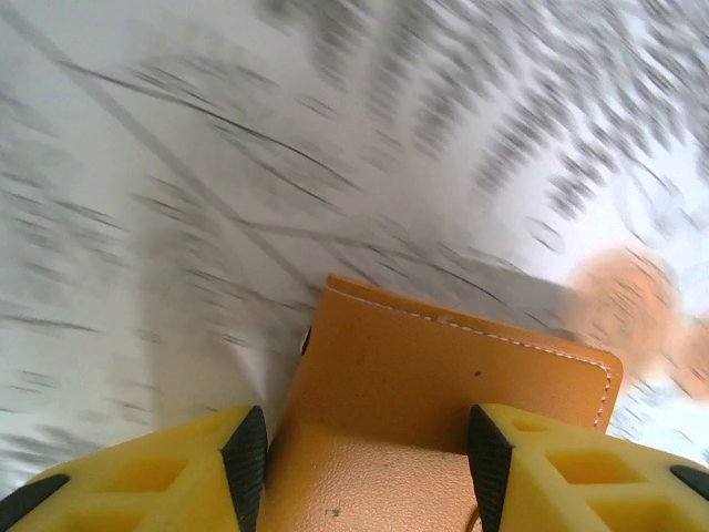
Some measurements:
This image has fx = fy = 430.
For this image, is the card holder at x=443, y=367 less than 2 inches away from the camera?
No
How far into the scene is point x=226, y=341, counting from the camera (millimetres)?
Approx. 95 millimetres
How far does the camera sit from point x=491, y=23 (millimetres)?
Approx. 93 millimetres
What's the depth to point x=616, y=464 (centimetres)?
Approx. 6.5 centimetres
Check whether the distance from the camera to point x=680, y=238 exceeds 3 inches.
Yes
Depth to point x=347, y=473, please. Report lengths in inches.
Approx. 3.6 inches
